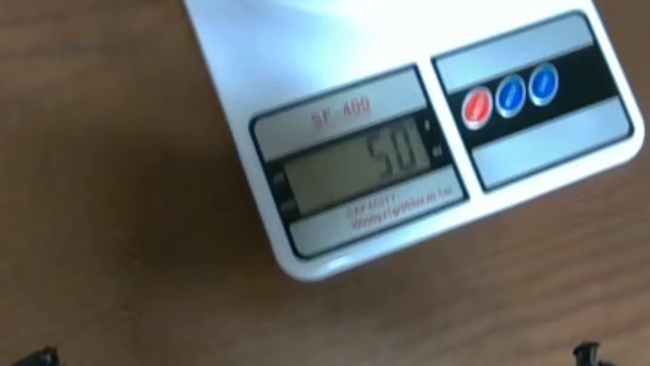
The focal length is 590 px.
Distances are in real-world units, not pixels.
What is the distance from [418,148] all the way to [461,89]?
0.029 meters

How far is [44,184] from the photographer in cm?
22.3

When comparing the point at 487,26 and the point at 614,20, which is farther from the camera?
the point at 614,20

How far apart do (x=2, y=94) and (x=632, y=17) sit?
26.8 cm

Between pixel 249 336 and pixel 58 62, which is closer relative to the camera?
pixel 249 336

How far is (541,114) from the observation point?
0.224m

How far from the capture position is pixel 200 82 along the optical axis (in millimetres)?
237

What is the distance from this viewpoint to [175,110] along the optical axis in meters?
0.234

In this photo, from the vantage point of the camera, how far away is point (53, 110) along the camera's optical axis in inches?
9.10

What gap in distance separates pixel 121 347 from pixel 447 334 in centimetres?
11.9

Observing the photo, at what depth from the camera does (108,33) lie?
0.241 m

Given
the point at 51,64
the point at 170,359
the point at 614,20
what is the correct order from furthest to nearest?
the point at 614,20 > the point at 51,64 > the point at 170,359

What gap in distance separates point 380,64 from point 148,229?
0.108 meters

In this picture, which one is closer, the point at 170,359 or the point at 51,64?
the point at 170,359

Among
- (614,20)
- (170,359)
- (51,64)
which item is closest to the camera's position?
(170,359)

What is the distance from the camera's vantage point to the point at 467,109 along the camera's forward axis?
22.1 centimetres

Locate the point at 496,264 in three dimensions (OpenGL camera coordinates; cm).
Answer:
(6.6, -3.1, -22.5)

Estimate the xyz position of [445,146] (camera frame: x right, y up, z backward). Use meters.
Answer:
(0.045, 0.013, -0.219)

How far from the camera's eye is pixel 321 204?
21.1 cm

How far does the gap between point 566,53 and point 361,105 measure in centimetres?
8.4

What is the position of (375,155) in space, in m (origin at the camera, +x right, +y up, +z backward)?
(0.019, 0.010, -0.216)

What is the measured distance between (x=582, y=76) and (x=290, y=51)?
11.4 centimetres

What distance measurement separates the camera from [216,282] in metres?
0.217
